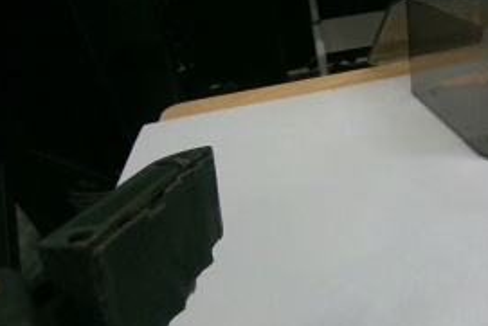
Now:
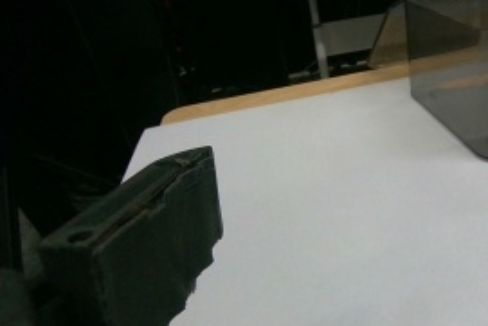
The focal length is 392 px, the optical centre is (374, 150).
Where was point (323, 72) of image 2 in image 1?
[322, 69]
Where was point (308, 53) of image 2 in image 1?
[308, 50]
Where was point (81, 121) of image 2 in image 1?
[80, 117]
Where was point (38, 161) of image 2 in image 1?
[36, 156]
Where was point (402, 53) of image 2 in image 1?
[403, 50]
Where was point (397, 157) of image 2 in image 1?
[397, 155]
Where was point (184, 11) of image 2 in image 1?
[183, 7]
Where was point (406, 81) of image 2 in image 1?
[406, 79]
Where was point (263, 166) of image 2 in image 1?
[263, 163]
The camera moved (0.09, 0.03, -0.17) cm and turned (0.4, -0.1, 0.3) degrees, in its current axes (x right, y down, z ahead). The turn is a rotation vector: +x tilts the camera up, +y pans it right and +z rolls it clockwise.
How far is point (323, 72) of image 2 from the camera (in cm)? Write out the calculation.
Match in image 1: (322, 69)
Lens distortion: small
With the camera's turn undone = (322, 69) rotated by (-0.4, 0.1, -0.3) degrees = (322, 72)
Parallax in x = 322 - 323 = -1 px, too small to triangulate
Depth by eye ≈ 174.8 cm
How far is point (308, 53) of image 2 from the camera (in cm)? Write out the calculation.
Match in image 1: (308, 50)
Lens distortion: small
With the camera's turn undone = (308, 50) rotated by (-0.4, 0.1, -0.3) degrees = (308, 53)
Parallax in x = 308 - 308 = 0 px, too small to triangulate
Depth by eye ≈ 176.8 cm
